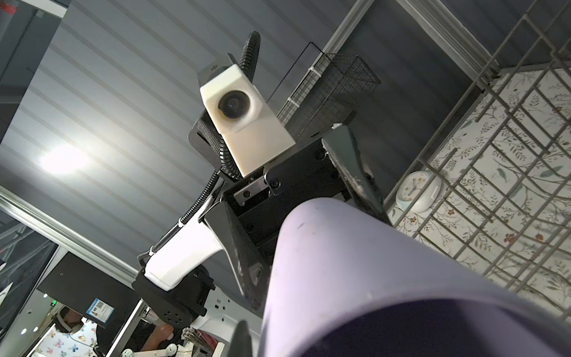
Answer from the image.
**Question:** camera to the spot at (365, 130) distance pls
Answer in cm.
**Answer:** 80.4 centimeters

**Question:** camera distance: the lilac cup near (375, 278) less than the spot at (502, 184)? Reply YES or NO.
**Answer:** YES

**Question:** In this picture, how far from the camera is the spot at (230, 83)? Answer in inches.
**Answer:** 7.1 inches

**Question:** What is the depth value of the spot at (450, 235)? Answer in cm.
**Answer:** 59.5 centimeters

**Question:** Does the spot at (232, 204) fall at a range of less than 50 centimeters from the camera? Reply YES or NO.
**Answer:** YES

